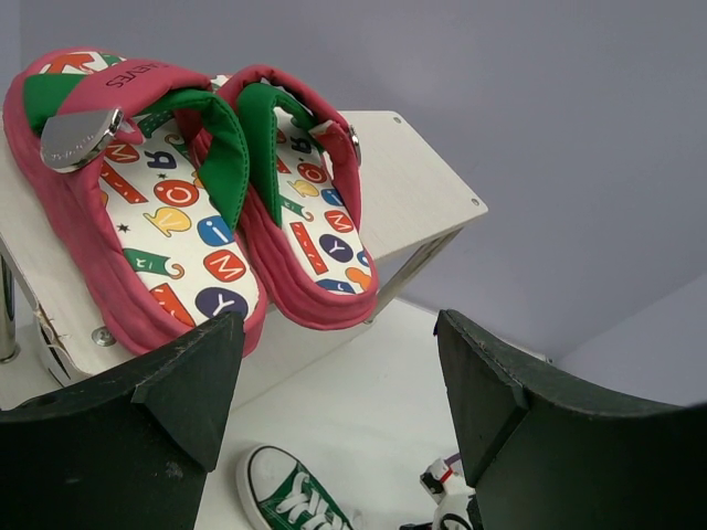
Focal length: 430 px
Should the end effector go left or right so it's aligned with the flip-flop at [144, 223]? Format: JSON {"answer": "left"}
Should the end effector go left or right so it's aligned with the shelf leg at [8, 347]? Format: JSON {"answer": "left"}
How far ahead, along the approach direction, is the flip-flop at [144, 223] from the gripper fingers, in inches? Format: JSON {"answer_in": 3.2}
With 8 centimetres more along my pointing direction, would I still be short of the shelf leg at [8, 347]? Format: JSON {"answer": true}
